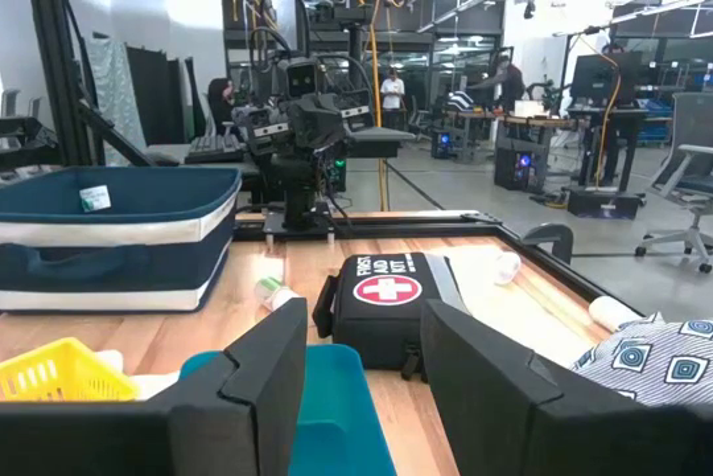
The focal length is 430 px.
How far does the TCP still need to travel forward to reach the level of the shallow teal plastic tray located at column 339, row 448? Measure in centimetres.
14.2 cm.
How far does the TCP still need to travel forward to reach the level of the patterned cloth located at column 676, row 362? Measure in centimetres.
10.1 cm.
Does the patterned cloth located at column 676, row 362 appear on the right-hand side relative to the gripper?
Yes.
